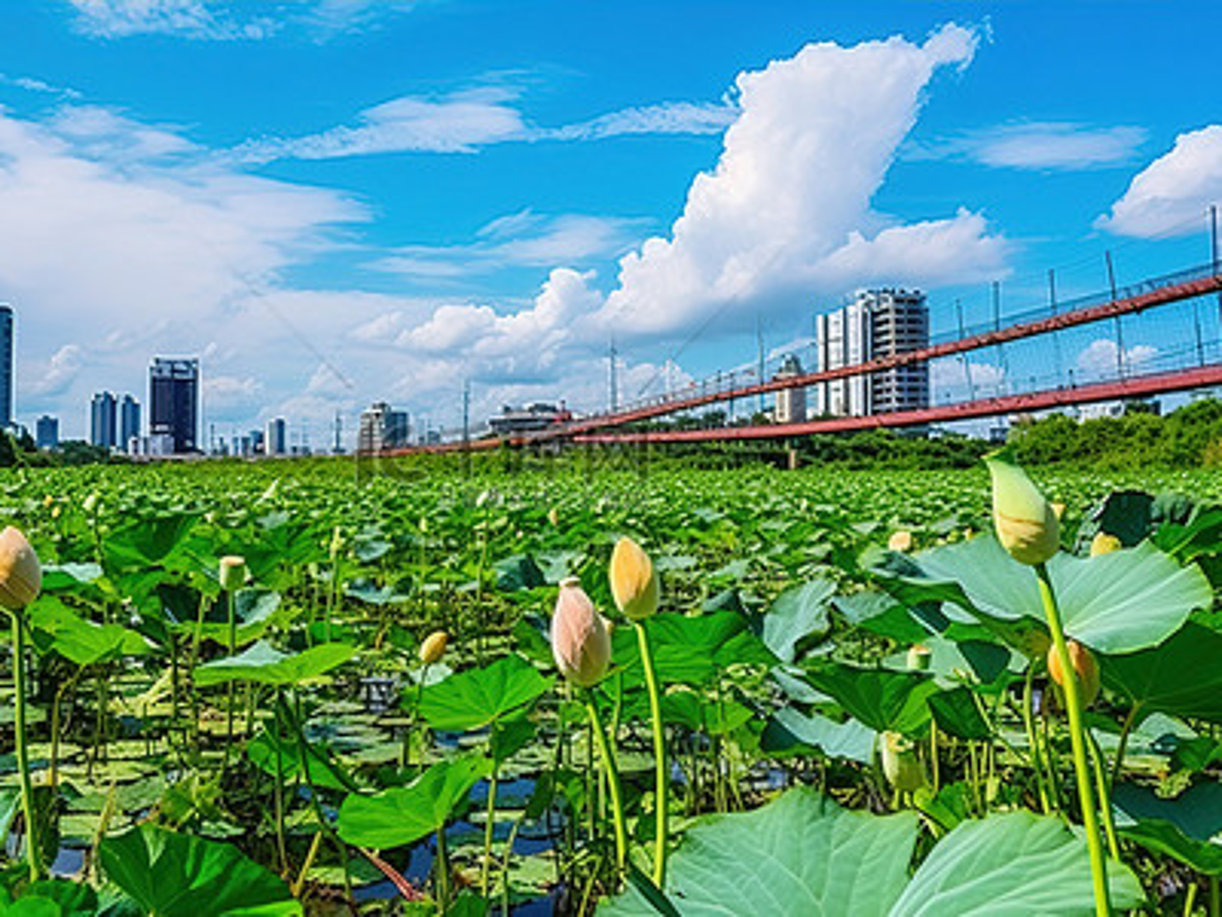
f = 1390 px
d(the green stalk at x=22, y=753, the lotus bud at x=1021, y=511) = 1.3 m
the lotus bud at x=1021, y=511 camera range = 1.4 m
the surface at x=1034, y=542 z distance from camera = 1.4 m
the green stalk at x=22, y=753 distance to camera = 1.8 m
